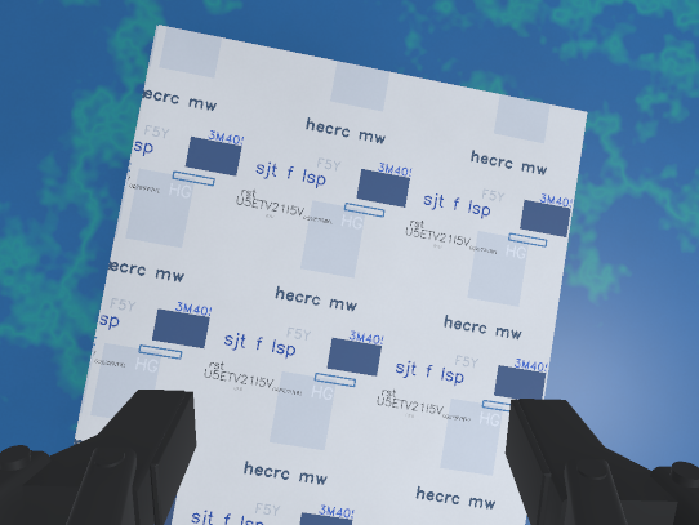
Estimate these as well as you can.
Q: Report the depth value at the book at [334, 298]. In cm, please.
A: Relative to the camera, the book at [334, 298] sits at a depth of 21.1 centimeters.
Q: How far are the point at [684, 359] and the book at [334, 298] from each other? In cm, please.
A: The book at [334, 298] lies at a distance from the point at [684, 359] of about 13.6 centimeters.
Q: The point at [97, 297] is how far from the camera? In cm, please.
A: From where the picture was taken, the point at [97, 297] is about 21.9 centimeters away.
